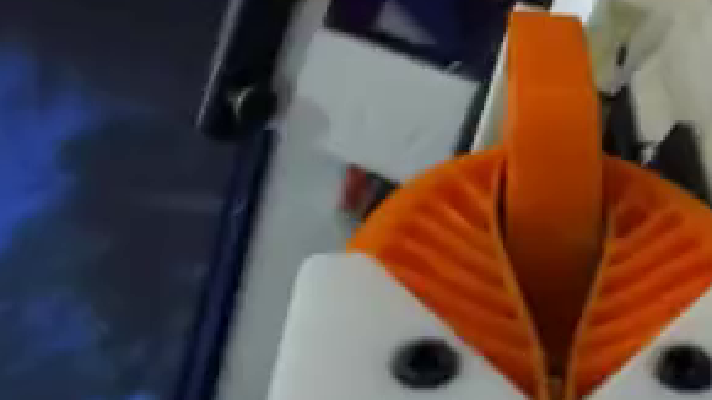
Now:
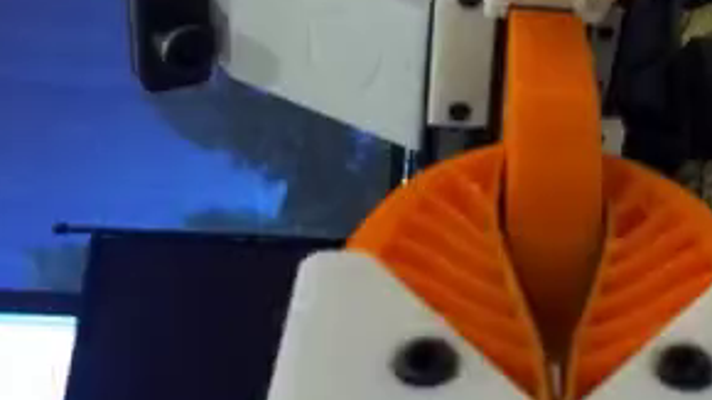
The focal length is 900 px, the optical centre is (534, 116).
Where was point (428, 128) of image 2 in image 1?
hidden
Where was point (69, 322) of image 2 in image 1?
out of view
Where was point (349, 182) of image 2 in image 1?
out of view
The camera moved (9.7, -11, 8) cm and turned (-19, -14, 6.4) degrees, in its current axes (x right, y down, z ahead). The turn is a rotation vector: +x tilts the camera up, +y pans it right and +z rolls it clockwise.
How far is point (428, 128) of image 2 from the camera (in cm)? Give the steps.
Same point in image 1: hidden, so can't triangulate
Depth by eye ≈ 30.5 cm
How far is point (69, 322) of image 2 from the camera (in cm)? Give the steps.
Same point in image 1: out of view, so can't triangulate
Depth by eye ≈ 201.4 cm
